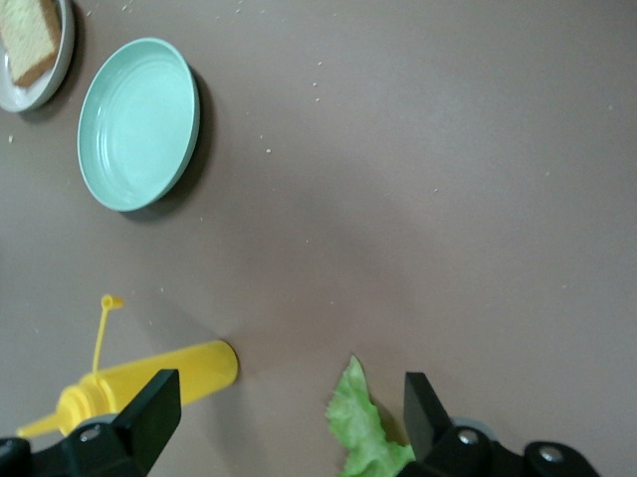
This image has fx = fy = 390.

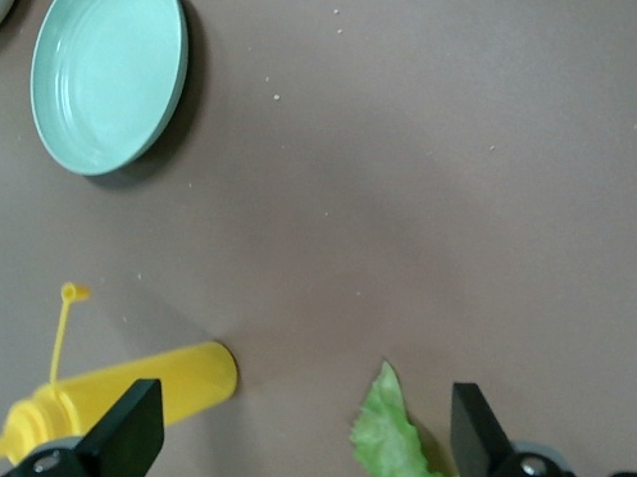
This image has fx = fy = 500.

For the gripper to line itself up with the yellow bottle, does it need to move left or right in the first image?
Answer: Left.
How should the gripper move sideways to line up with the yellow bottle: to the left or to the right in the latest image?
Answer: Left.
